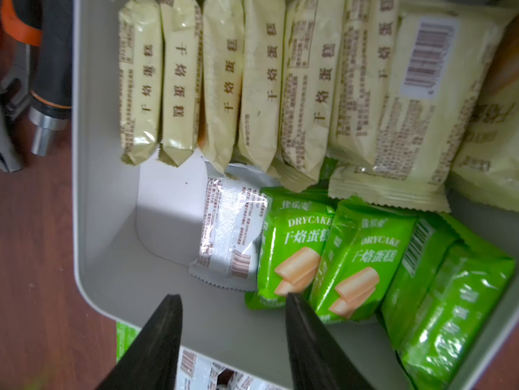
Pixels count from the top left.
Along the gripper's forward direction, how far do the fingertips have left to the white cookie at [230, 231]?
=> 6.5 centimeters
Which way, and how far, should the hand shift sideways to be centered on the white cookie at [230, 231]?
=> left by 0.6 centimeters
